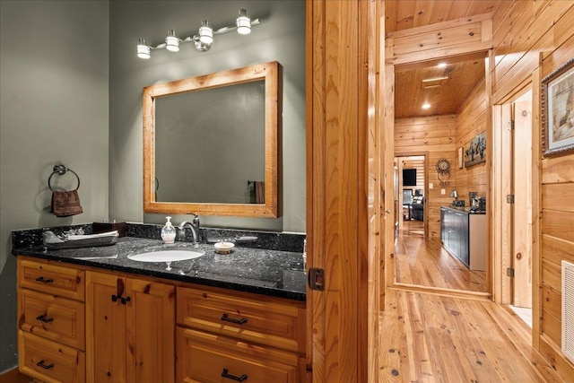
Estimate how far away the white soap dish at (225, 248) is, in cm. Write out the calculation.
Edge pixels: (213, 247), (234, 247)
Physical size ≈ 12.1 cm
Apparent size = 234 - 213 = 21 px
Focal length ≈ 290 px
Distance from the camera = focal length * physical size / apparent size = 290 * 12.1 / 21 = 167.1 cm
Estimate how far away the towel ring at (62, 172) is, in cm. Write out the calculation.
Edge pixels: (47, 179), (80, 179)
Physical size ≈ 23.1 cm
Apparent size = 80 - 47 = 33 px
Distance from the camera = focal length * physical size / apparent size = 290 * 23.1 / 33 = 203.0 cm
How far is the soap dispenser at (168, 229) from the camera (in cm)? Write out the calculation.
Edge pixels: (168, 216), (168, 243)
Physical size ≈ 18.9 cm
Apparent size = 243 - 216 = 27 px
Distance from the camera = focal length * physical size / apparent size = 290 * 18.9 / 27 = 203.0 cm
